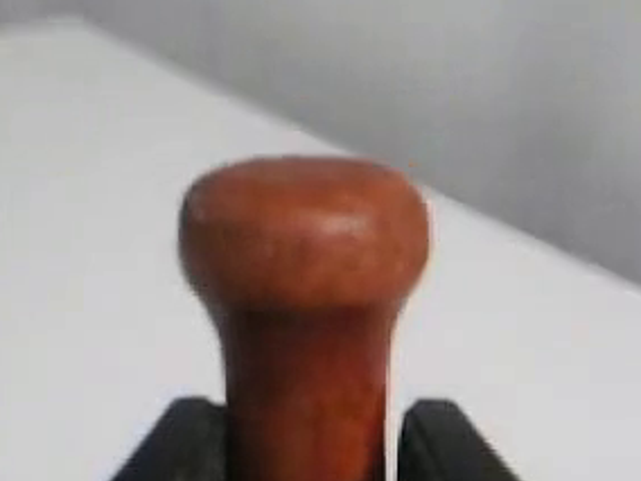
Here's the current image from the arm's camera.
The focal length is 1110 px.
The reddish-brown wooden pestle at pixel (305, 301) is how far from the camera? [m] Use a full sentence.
The range from the camera to the reddish-brown wooden pestle at pixel (305, 301) is 0.102m.
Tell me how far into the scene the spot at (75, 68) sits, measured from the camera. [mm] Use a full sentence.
The camera is separated from the spot at (75, 68) by 864mm.
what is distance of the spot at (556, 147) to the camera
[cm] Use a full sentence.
The distance between the lens and the spot at (556, 147) is 66.1cm.
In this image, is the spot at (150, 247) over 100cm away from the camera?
No.
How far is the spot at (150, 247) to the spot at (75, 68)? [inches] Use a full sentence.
A straight line from the spot at (150, 247) to the spot at (75, 68) would be 12.9in long.
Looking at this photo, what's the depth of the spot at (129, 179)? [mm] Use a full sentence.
The depth of the spot at (129, 179) is 665mm.
